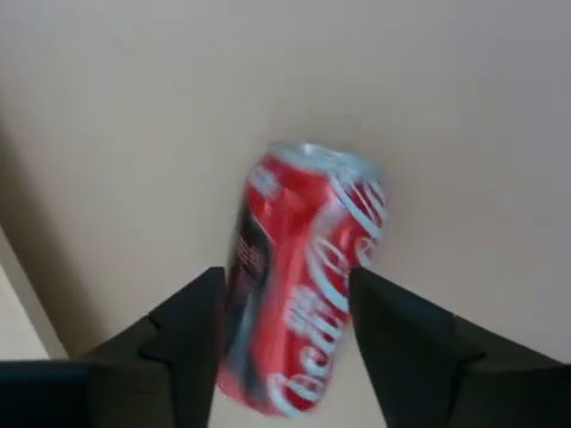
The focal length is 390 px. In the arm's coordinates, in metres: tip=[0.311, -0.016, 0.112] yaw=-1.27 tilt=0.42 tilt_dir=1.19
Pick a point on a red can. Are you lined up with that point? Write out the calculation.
Red can: at (312, 213)
Going straight down, the gripper lands at: (309, 261)
Gap right in the picture ≈ 0.001 m
Gap up in the picture ≈ 0.017 m
Picture right, in the arm's axes = (cos(yaw), sin(yaw)) = (cos(-1.27), sin(-1.27)) = (0.296, -0.955)
Picture up, in the arm's axes = (-sin(yaw), cos(yaw)) = (0.955, 0.296)
Move = gap right × picture right + gap up × picture up = 0.001 × (0.296, -0.955) + 0.017 × (0.955, 0.296) = (0.017, 0.004) m
Target = tip + move = (0.311, -0.016) + (0.017, 0.004) = (0.328, -0.012) m
Distance to move = √(0.017² + 0.004²) = 0.017 m
Lined up (within 0.02 m)? 0.017 < 0.02, so yes
